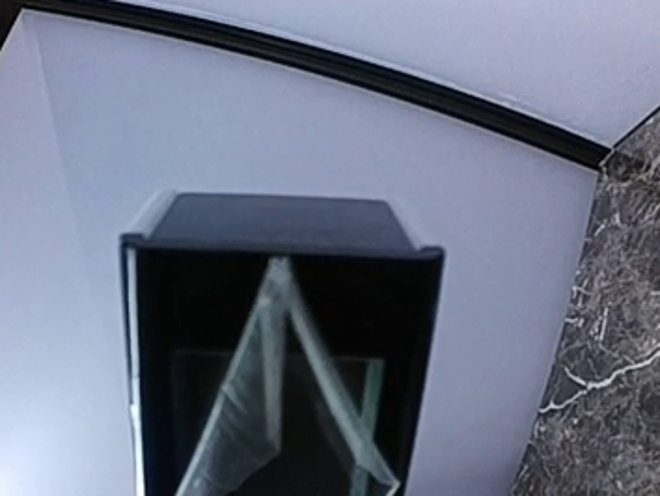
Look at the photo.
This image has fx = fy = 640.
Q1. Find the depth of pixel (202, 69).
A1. 913 millimetres

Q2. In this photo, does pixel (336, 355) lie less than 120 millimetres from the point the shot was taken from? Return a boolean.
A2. True

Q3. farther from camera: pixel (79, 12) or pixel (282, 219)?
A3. Pixel (79, 12)

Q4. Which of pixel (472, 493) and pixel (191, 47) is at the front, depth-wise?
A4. Pixel (472, 493)

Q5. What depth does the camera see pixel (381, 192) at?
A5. 870 millimetres

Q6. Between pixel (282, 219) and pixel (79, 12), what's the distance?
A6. 1008 millimetres

